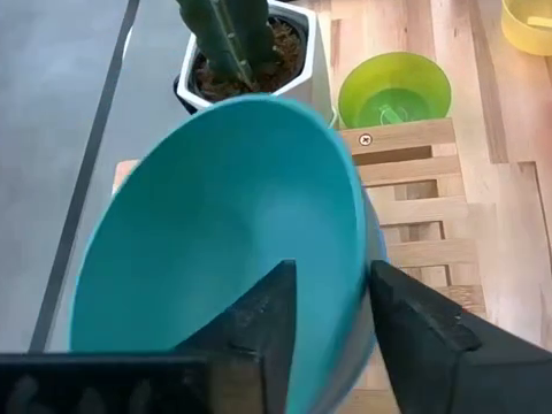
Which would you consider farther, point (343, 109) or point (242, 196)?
point (343, 109)

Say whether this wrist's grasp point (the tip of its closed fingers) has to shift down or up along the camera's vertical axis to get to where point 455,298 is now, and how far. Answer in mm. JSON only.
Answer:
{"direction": "down", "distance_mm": 31}

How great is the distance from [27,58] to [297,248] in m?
2.50

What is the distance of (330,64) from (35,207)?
168.6 cm

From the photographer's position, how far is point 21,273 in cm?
160.9

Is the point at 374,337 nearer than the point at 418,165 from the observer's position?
Yes

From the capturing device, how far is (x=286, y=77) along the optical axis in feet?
1.10

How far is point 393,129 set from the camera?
9.64 inches

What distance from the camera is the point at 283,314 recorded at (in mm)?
79

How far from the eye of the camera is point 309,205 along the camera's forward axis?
0.16 metres

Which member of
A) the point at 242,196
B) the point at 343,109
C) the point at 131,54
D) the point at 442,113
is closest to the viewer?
the point at 242,196

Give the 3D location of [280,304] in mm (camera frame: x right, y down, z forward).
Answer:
(1, 21, 79)

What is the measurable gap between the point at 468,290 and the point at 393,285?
0.471 feet

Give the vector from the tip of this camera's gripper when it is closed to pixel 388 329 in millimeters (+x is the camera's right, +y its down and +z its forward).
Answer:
(9, 9, -23)

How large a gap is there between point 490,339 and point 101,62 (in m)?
2.19

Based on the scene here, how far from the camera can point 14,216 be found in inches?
68.10

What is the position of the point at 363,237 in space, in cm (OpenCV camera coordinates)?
(2.4, 0.8, 10.1)

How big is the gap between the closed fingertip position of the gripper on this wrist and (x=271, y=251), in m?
0.07

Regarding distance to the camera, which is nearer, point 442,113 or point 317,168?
point 317,168

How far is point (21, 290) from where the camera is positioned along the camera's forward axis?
1579 millimetres

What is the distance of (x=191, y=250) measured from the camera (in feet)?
0.63

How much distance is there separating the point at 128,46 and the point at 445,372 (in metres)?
2.15

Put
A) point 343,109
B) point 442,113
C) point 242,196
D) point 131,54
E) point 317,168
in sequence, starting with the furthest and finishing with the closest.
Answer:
point 131,54
point 343,109
point 442,113
point 242,196
point 317,168

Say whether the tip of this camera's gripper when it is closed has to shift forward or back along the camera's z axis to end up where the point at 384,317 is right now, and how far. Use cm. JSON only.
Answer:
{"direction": "back", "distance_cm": 2.1}

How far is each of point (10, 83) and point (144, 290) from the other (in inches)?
95.03

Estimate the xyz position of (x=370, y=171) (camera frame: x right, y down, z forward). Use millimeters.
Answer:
(62, -23, 240)

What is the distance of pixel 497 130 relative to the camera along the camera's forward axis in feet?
1.28
